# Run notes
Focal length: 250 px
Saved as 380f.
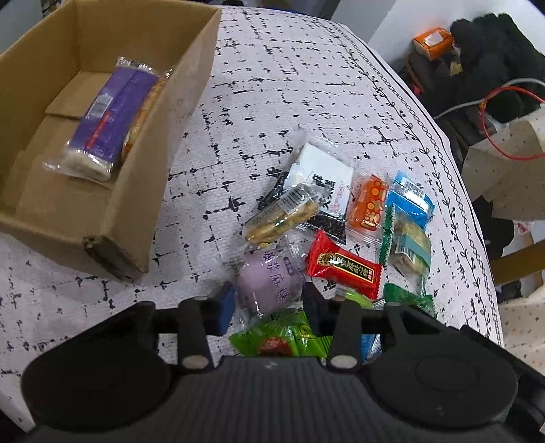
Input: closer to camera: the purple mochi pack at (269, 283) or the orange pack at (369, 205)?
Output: The purple mochi pack.
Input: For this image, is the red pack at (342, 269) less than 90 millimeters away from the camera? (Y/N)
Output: N.
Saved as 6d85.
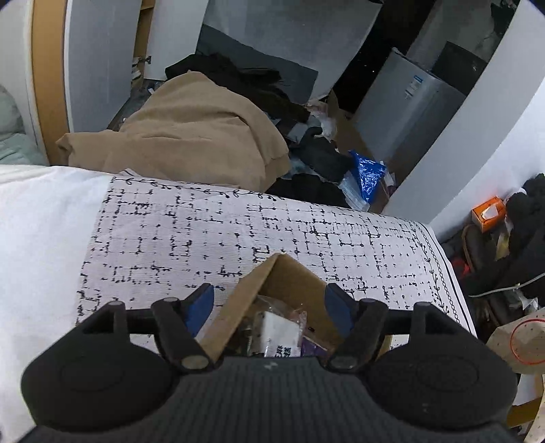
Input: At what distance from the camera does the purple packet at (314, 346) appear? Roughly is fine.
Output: 253 millimeters.
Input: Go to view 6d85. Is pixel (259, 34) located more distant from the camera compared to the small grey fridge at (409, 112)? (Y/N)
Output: Y.
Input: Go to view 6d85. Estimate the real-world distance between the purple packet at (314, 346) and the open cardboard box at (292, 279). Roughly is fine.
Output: 88 millimeters.
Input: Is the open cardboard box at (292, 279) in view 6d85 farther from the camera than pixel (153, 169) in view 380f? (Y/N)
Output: Y.
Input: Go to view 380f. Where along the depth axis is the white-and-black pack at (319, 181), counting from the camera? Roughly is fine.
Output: 187 millimeters.
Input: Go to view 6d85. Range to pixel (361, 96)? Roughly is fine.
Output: 1505 millimeters.
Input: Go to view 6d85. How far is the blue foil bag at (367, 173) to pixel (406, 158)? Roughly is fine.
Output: 366 millimeters.
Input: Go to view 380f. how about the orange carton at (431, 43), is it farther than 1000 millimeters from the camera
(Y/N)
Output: N.
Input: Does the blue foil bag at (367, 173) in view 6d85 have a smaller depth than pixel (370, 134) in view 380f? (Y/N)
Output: N.
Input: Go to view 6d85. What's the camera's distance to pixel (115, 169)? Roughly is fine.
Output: 425 millimeters.
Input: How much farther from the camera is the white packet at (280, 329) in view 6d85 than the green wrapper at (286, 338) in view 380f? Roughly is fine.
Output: 76 millimeters.
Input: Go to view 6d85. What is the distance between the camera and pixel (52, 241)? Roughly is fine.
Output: 237 millimeters.
